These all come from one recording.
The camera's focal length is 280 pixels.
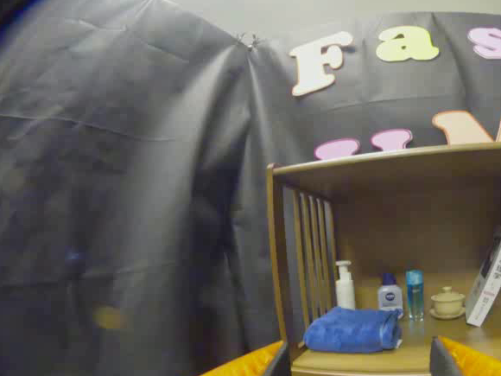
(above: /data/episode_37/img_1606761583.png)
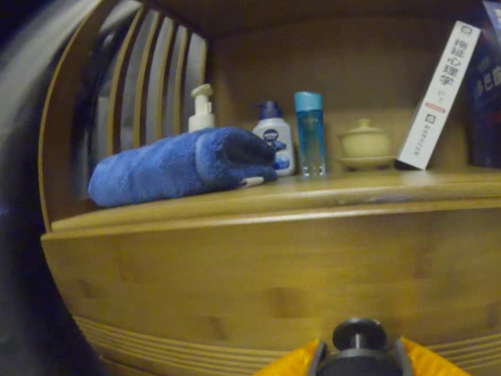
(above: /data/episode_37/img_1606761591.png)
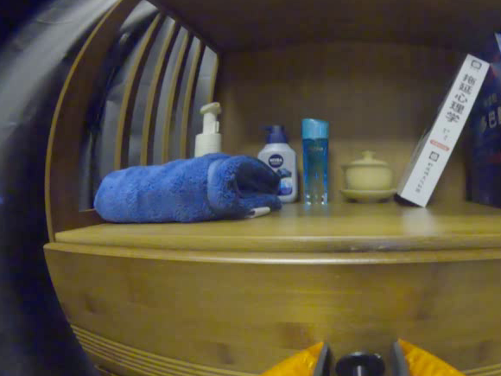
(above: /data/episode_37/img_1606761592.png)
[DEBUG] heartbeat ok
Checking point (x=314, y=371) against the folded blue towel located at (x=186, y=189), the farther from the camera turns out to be the folded blue towel located at (x=186, y=189).
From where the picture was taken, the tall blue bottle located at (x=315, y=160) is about 43 cm away.
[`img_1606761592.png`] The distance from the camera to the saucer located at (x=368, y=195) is 37 cm.
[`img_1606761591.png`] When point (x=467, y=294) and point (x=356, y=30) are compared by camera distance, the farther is point (x=356, y=30).
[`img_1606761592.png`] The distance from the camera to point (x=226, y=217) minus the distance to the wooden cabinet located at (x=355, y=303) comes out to 12 cm.
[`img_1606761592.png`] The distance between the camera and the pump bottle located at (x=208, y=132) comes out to 48 cm.
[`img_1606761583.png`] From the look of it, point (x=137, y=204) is 70 cm from the camera.
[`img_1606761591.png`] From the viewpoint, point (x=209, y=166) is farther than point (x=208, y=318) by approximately 8 cm.
